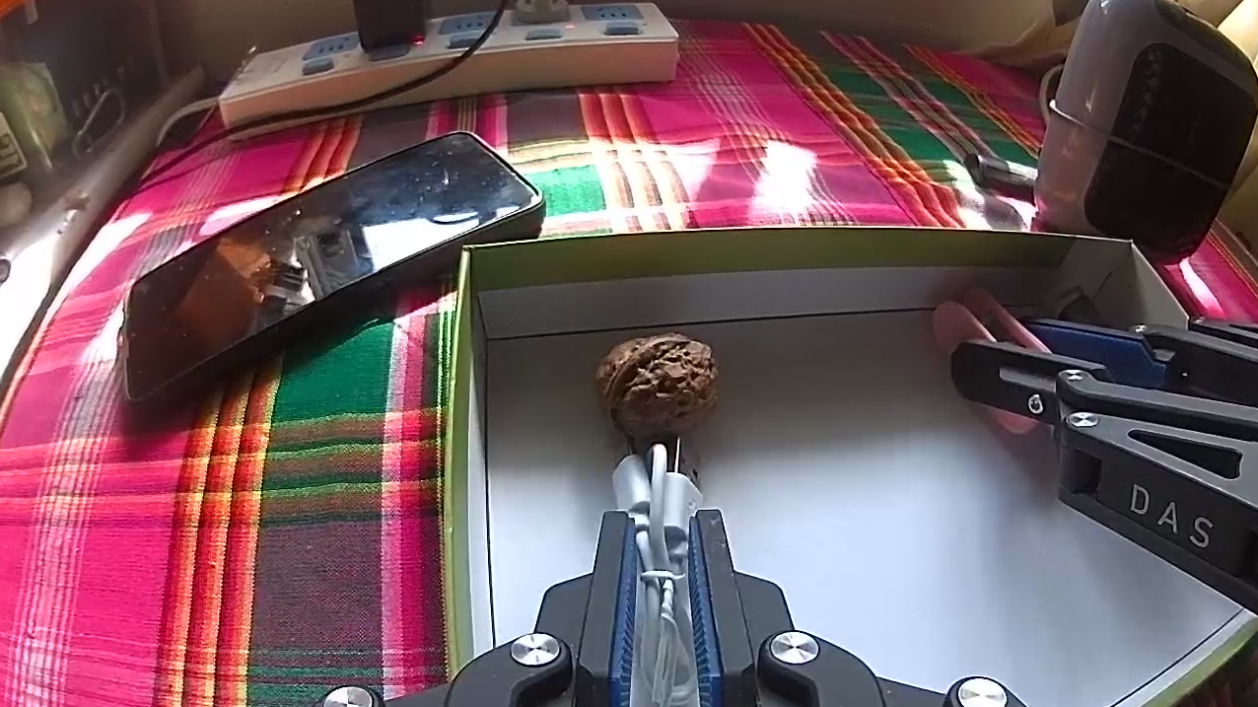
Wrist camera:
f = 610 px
Prompt: Tell which is farther away: the shallow green-and-white box or the phone at (x=314, y=258).
Response: The phone

Prompt: Let me know the depth of the walnut at (x=655, y=384). Roughly is fine.
Response: Around 137mm

Prompt: Grasp planning: width of the walnut at (x=655, y=384)? Roughly is fine.
Response: Around 28mm

Prompt: The white power strip — depth? Roughly is fine.
Response: Around 277mm

